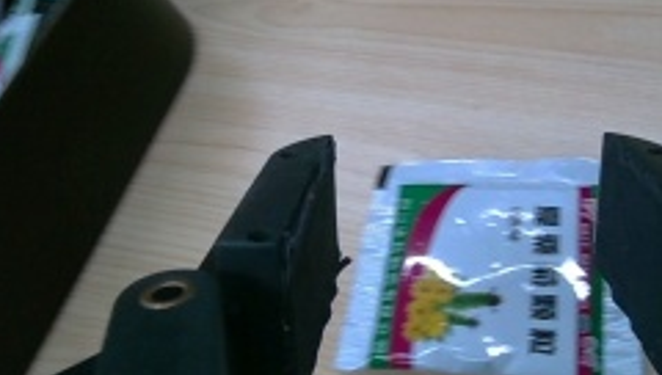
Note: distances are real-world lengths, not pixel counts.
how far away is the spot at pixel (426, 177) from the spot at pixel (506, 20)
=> 7.1 cm
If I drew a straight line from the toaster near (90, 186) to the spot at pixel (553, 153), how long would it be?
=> There isn't a toaster in this view.
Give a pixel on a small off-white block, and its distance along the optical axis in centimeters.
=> I can't find the small off-white block in this picture.
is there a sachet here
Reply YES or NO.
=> YES.
